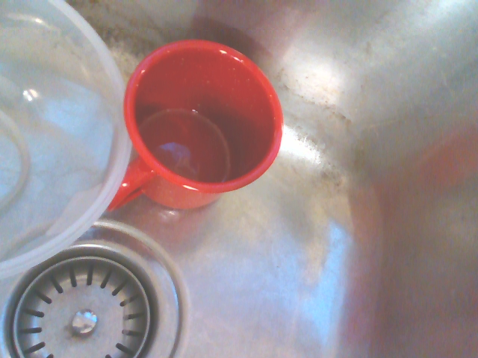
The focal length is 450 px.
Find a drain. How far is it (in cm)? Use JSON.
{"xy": [81, 316], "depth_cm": 26.7}
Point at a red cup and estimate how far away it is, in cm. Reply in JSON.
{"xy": [202, 124], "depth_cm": 30.6}
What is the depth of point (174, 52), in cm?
24.4
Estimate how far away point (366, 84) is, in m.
0.276
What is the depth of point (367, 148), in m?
0.310
